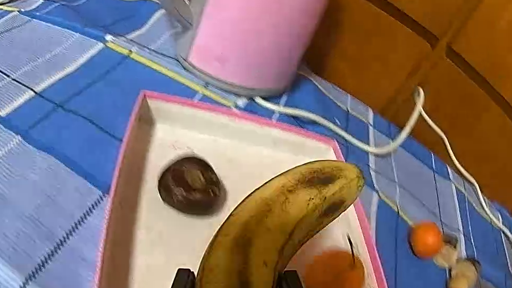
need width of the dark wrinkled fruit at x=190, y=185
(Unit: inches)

1.7

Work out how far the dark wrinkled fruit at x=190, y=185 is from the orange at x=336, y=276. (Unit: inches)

4.4

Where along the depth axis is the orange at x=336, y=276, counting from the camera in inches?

7.8

